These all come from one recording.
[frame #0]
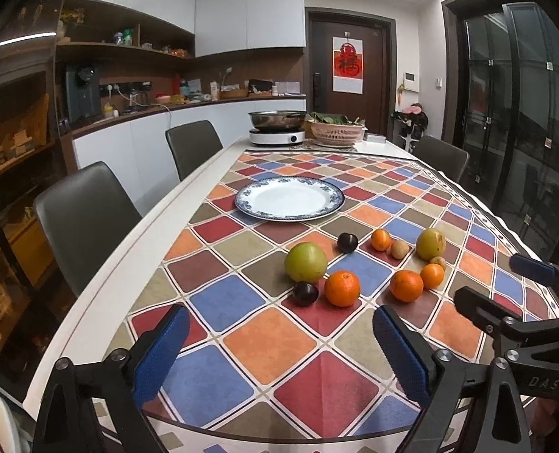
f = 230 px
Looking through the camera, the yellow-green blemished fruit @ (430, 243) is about 27.6 centimeters away.
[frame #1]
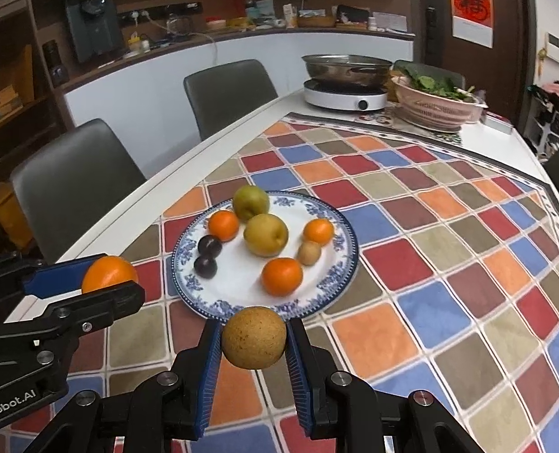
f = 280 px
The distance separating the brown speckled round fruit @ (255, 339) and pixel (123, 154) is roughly 83.7 centimeters.
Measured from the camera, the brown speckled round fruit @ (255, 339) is 9.7 centimeters away.
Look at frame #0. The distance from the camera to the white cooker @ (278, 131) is 91.9 centimeters.
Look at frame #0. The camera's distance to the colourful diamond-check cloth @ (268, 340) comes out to 20.3 centimeters.
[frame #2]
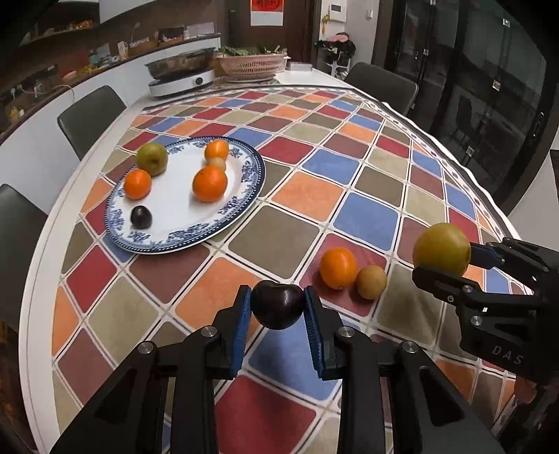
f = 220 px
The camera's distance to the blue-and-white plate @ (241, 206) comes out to 20.9 centimeters.
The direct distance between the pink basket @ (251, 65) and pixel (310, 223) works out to 60.8 centimeters.
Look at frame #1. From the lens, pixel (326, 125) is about 63.1 centimeters away.
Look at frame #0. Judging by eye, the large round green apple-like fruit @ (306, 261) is 24.2 centimeters from the camera.
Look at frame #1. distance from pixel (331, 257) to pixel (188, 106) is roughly 108.9 centimeters
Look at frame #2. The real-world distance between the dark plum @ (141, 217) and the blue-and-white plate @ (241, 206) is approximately 10.9 centimeters.
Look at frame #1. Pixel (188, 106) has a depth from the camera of 111.1 centimeters.
